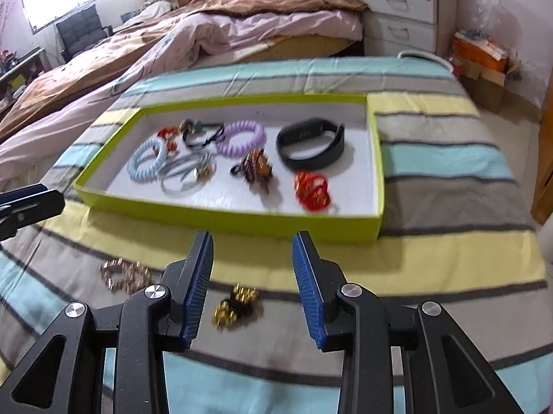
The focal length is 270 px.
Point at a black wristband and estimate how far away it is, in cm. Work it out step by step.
Pixel: (297, 132)
Endpoints: (276, 145), (344, 143)
Size in the image = sqrt((344 - 276)^2 + (145 - 143)^2) = 68 px
Actual size: about 6.3 cm
Depth = focal length * actual size / size in the image = 270 * 6.3 / 68 = 25.0 cm
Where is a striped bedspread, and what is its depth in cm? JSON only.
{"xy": [455, 242], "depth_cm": 14.9}
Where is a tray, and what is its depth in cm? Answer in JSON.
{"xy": [248, 216], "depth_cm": 17.7}
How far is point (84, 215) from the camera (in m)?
0.251
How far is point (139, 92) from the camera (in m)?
0.472
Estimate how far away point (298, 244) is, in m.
0.110
